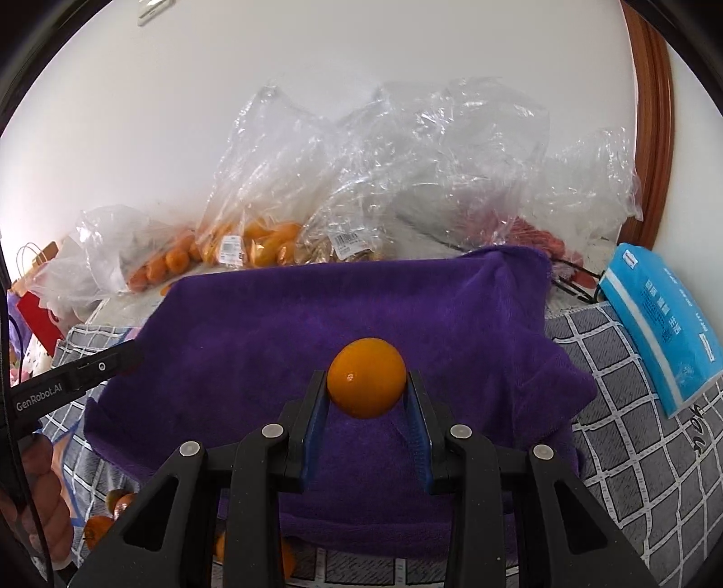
| the round orange fruit located at (367, 374) width | 1.3 inches |
| viewer distance to the round orange fruit located at (367, 374) | 4.1 inches |
